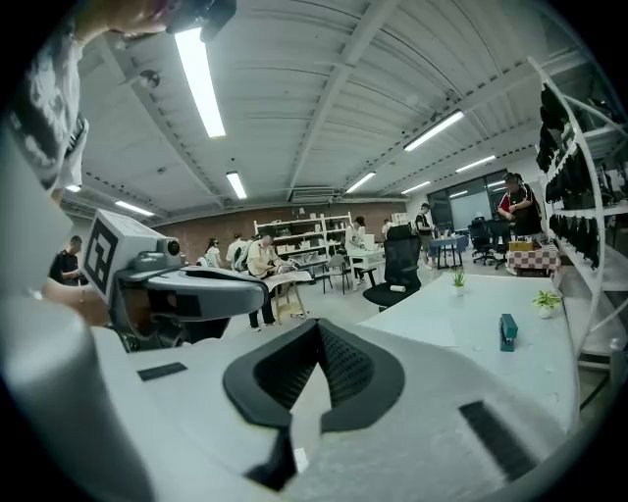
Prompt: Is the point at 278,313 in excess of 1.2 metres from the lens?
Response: yep

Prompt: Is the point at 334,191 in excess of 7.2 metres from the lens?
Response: nope

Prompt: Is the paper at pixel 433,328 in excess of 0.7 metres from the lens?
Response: nope

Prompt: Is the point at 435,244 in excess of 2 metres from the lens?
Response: yep

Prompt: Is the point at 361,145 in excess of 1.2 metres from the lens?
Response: yep

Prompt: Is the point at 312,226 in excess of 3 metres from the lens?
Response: yep

